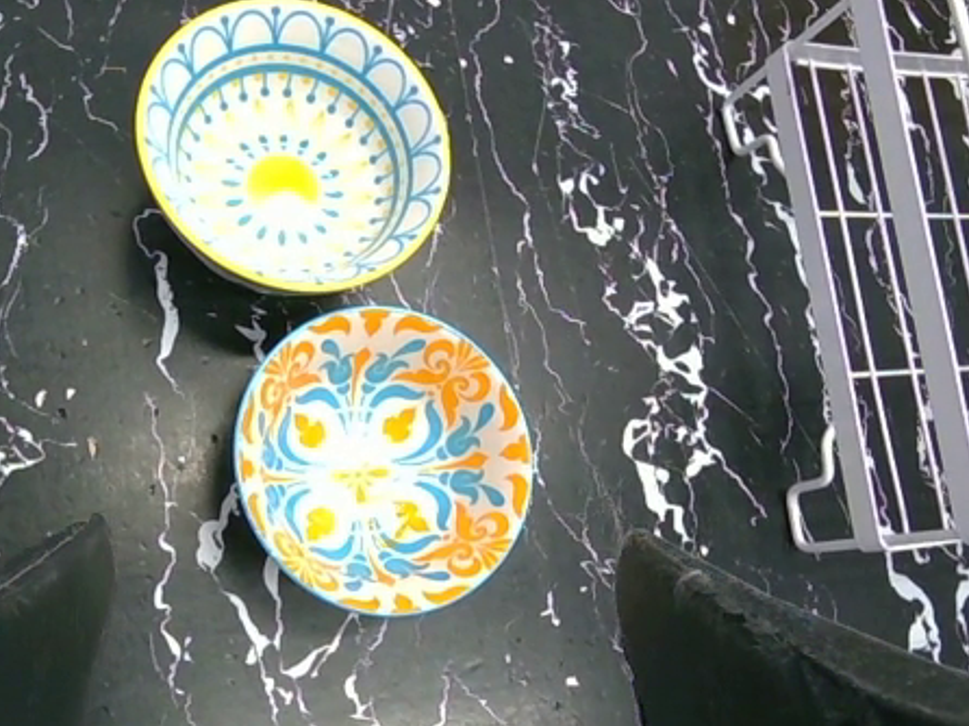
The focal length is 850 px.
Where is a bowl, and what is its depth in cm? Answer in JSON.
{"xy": [292, 138], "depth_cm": 37.2}
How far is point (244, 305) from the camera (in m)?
0.379
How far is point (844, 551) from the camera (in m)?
0.450
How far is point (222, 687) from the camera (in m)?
0.349
